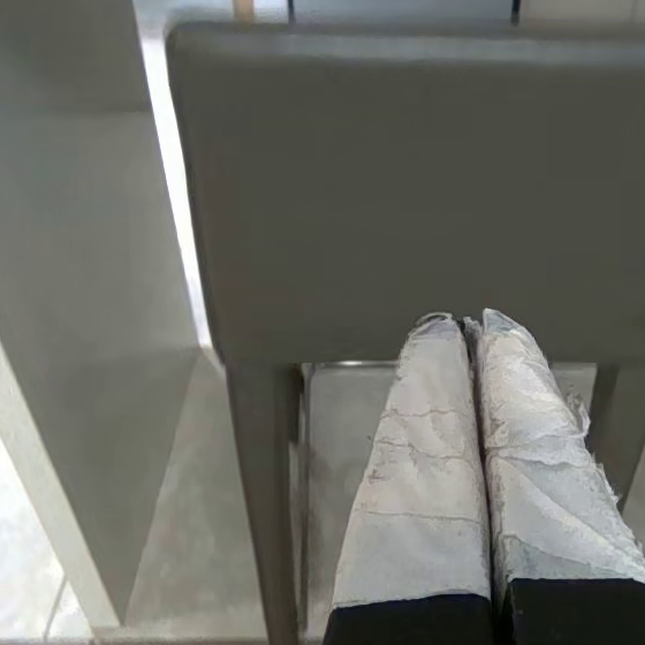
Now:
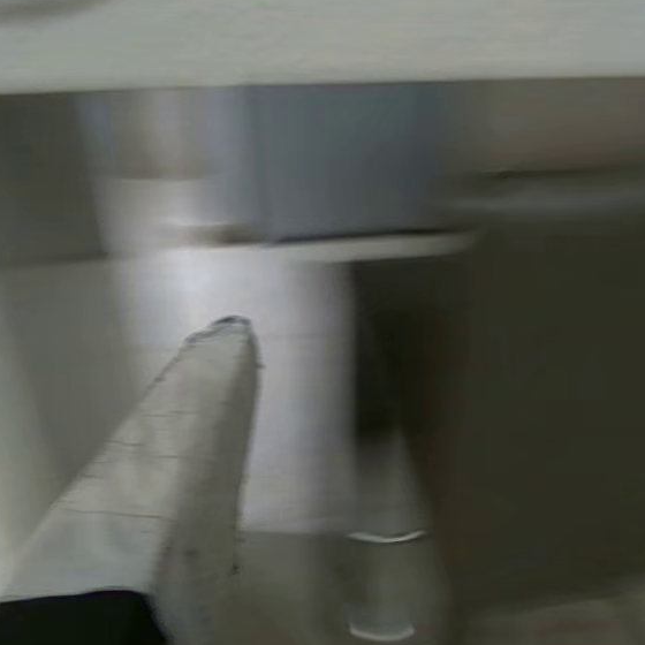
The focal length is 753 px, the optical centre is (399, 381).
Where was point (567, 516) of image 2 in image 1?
[280, 303]
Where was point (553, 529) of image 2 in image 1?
[272, 311]
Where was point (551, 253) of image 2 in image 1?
[216, 99]
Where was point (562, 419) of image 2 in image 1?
[255, 224]
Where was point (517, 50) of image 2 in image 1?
out of view
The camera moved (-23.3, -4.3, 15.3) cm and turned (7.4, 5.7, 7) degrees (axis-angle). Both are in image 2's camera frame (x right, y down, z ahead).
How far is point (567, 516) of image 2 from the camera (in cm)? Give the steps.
Match in image 1: (280, 303)
Lens distortion: small
Without the rotation = (280, 303) rotated by (-7.4, -5.7, -7) degrees = (200, 420)
Shift in x = 200 − 567 = -367 px
Pixels from centre = 200 − 399 = -199 px
Depth = (focal length × move right − pixels from centre × move ahead) ÷ shift = (753 × (-23.3) − (-199) × 15.3) ÷ (-367) = (-17544.9 − (-3044.7)) ÷ (-367) = -14500.2 ÷ (-367) = 39.5 cm
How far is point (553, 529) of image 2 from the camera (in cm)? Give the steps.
Match in image 1: (272, 311)
Lens distortion: small
Without the rotation = (272, 311) rotated by (-7.4, -5.7, -7) degrees = (192, 429)
Shift in x = 192 − 553 = -361 px
Pixels from centre = 192 − 399 = -207 px
Depth = (focal length × move right − pixels from centre × move ahead) ÷ shift = (753 × (-23.3) − (-207) × 15.3) ÷ (-361) = (-17544.9 − (-3167.1)) ÷ (-361) = -14377.8 ÷ (-361) = 39.8 cm
